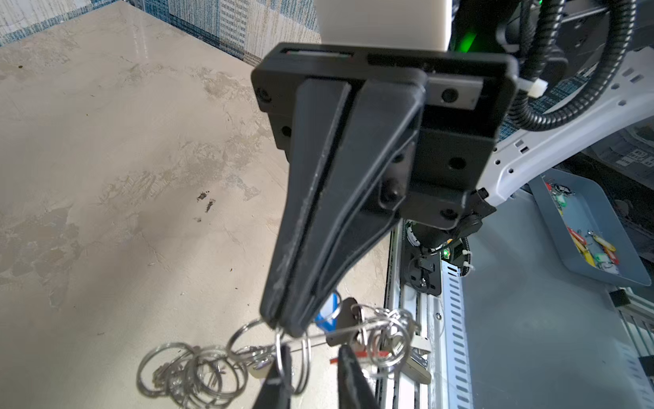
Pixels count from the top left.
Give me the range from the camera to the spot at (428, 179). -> Approx. 12.4 cm.
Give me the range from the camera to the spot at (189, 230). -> Approx. 35.7 cm.
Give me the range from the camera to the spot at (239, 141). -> Approx. 47.4 cm.
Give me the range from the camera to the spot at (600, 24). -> Approx. 17.4 cm.
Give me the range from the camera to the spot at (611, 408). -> Approx. 45.0 cm.
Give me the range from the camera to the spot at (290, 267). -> Approx. 7.9 cm.
